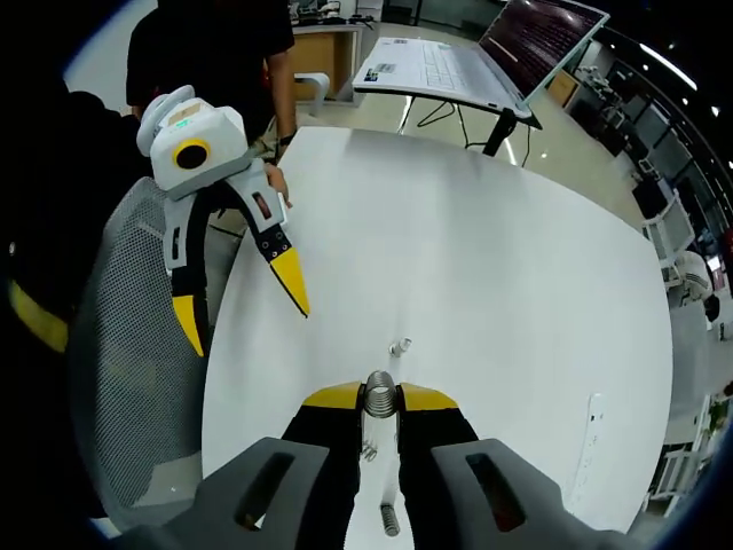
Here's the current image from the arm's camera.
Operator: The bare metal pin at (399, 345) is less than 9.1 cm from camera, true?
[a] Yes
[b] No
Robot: [b] No
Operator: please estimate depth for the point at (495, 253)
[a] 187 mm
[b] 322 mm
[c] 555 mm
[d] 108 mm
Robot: [b] 322 mm
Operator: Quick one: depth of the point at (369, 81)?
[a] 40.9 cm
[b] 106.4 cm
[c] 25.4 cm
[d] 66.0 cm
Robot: [c] 25.4 cm
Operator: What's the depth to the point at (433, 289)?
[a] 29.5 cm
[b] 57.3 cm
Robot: [a] 29.5 cm
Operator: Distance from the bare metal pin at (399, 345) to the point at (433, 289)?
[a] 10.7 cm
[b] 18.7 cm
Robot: [a] 10.7 cm
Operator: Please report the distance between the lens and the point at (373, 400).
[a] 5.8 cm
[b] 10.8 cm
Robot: [b] 10.8 cm
